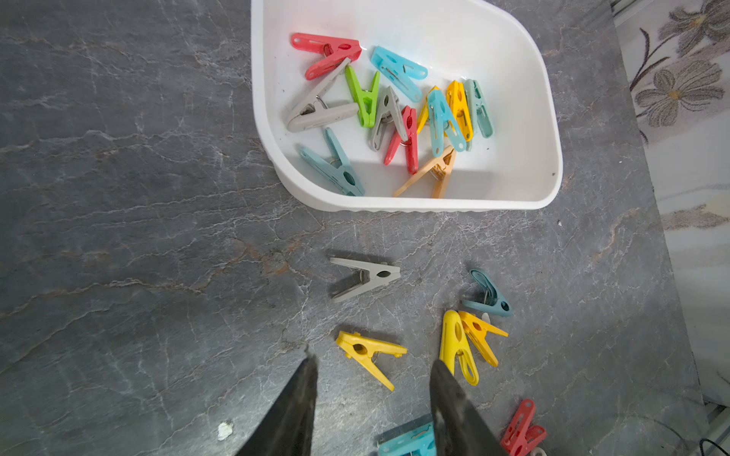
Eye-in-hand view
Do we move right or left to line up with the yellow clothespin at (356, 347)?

Left.

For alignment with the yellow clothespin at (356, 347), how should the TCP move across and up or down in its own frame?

0.011m to the left, 0.072m down.

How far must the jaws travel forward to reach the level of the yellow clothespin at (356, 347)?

About 0.067m.

